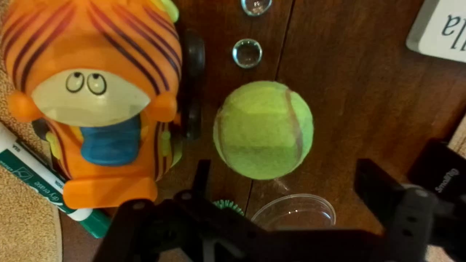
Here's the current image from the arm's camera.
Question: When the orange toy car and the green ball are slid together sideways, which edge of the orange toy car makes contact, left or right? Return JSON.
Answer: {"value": "right"}

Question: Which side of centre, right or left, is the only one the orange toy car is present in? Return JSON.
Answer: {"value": "left"}

